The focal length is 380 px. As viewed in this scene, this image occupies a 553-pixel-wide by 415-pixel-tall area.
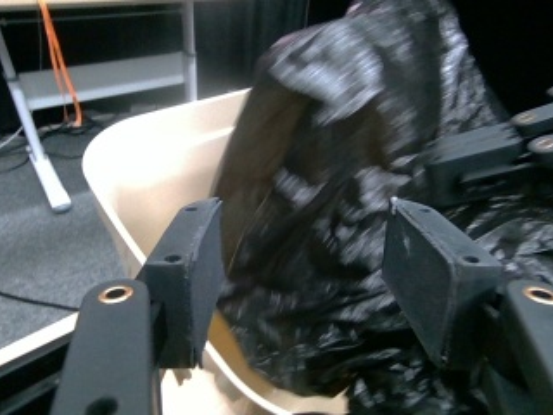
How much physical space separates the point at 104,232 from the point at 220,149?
4.213ft

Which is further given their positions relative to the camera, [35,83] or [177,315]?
[35,83]

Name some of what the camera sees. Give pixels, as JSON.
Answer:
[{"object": "bag", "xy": [349, 173]}]

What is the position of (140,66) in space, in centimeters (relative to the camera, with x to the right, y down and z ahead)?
(-61.9, -64.1, 168.6)

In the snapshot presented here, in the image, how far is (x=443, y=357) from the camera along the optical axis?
74 mm

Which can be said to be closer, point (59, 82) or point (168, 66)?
point (59, 82)

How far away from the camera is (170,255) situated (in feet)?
0.239

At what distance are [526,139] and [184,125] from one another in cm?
16.1

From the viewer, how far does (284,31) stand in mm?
2304

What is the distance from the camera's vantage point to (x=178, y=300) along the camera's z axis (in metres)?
0.071

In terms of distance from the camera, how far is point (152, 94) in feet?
6.730

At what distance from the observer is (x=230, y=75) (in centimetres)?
223.3

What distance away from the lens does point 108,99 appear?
192.9cm

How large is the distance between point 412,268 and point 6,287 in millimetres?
1381

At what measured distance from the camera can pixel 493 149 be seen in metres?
0.157

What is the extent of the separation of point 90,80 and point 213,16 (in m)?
0.736

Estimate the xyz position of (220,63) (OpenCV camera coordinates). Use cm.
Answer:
(-32.4, -82.7, 213.7)

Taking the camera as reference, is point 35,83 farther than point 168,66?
No
